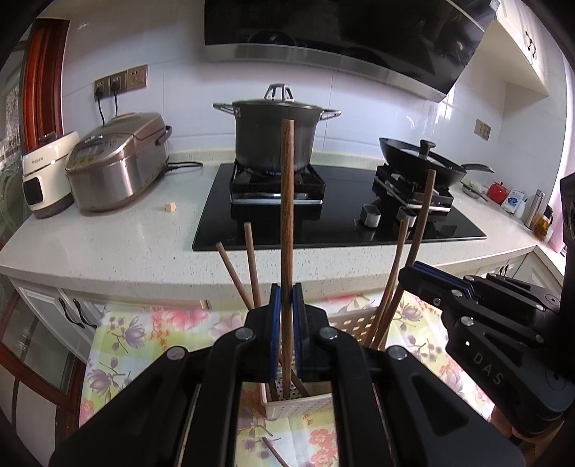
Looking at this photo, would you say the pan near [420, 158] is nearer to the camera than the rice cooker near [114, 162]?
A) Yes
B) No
B)
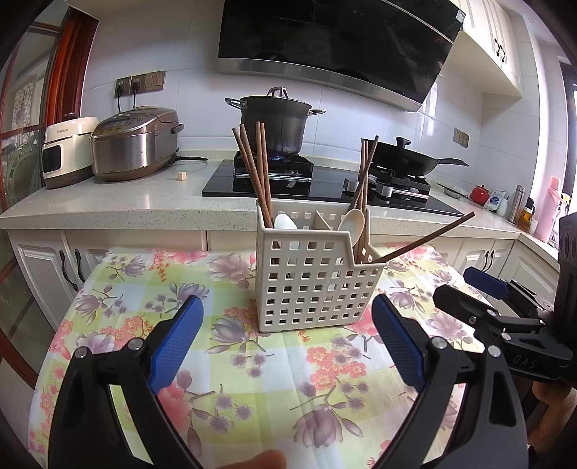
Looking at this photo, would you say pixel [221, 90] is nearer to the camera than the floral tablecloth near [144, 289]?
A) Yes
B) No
B)
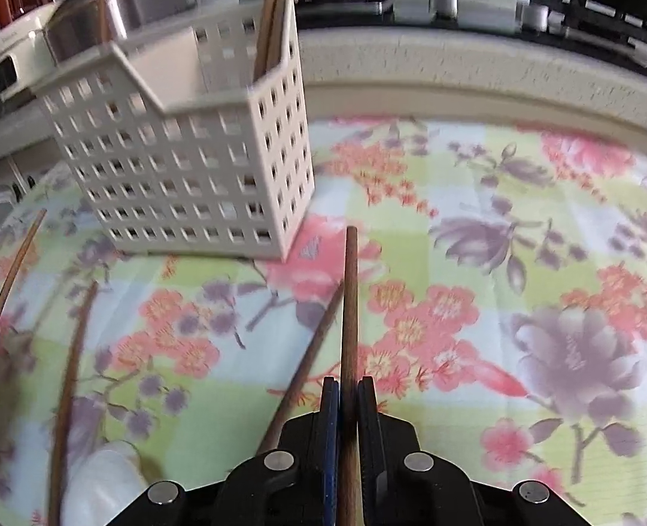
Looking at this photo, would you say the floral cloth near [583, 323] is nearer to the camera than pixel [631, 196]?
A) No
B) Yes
B)
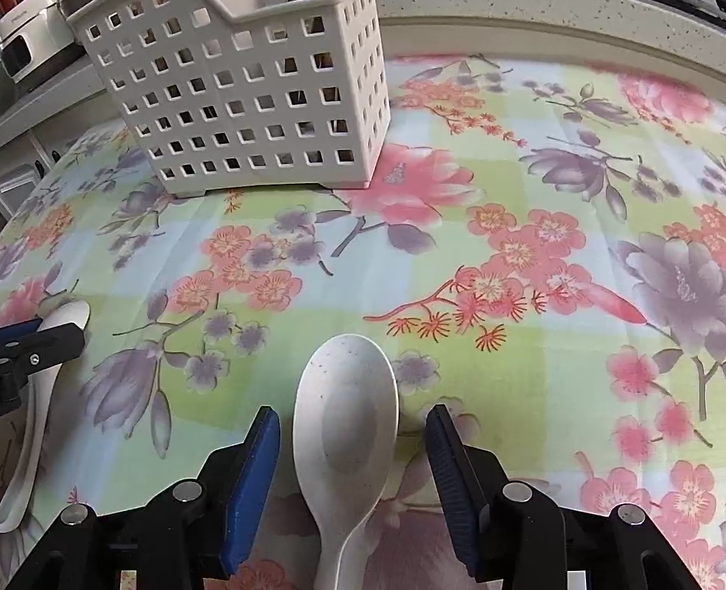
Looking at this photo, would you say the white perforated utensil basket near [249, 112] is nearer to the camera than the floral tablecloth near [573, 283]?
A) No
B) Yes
A)
